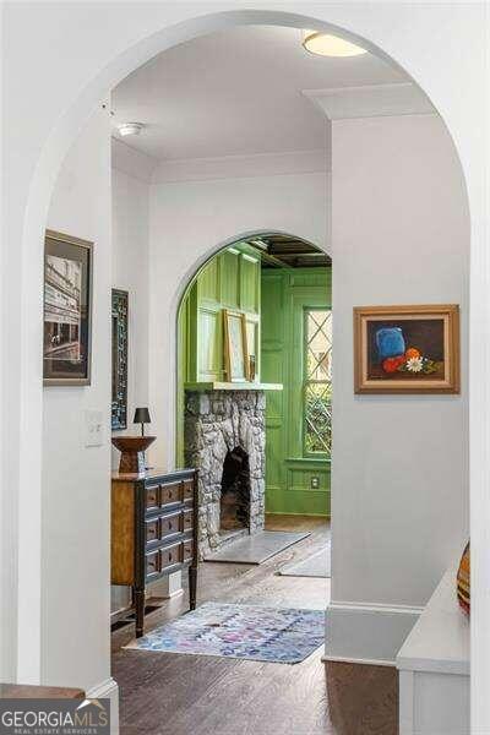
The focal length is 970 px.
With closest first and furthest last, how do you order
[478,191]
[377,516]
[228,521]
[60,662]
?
[478,191], [60,662], [377,516], [228,521]

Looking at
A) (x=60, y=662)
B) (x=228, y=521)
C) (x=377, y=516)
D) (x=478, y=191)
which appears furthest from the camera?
(x=228, y=521)

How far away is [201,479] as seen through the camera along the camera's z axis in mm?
7309

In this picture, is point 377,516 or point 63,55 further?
point 377,516

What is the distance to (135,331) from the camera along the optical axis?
6.20 meters

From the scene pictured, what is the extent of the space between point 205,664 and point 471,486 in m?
2.82

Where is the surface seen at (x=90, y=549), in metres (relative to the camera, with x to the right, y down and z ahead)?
(-0.60, 0.70, 3.75)

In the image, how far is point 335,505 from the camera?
15.8 ft

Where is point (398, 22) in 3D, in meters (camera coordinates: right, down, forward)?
(0.37, -0.82, 2.31)

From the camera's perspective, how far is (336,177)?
15.9 ft

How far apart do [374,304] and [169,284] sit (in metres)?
1.91

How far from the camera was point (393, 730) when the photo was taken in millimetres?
3756

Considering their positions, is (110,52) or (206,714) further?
(206,714)

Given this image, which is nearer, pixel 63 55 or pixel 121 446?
pixel 63 55

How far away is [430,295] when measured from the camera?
185 inches

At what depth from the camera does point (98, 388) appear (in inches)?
150

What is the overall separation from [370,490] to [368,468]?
109mm

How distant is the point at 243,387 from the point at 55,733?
6308 millimetres

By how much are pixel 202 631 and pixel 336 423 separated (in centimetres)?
144

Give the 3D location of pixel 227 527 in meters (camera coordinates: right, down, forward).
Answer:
(-0.16, 1.46, 8.86)

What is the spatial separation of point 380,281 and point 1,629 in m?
2.80

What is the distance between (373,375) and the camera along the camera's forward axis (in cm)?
476

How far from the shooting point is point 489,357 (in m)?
2.19
